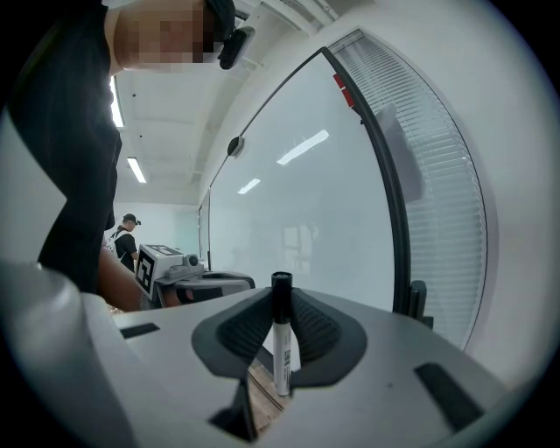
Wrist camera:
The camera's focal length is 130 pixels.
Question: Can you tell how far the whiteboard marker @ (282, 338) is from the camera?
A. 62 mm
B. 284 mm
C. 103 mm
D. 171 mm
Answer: C

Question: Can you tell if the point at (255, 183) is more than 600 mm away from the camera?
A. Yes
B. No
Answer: B

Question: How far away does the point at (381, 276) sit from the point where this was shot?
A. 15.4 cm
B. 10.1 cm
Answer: A

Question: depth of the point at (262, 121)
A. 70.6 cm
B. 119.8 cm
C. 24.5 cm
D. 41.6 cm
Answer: D

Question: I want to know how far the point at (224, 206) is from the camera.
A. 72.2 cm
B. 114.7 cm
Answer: A

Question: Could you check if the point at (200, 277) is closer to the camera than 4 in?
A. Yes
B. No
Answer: B

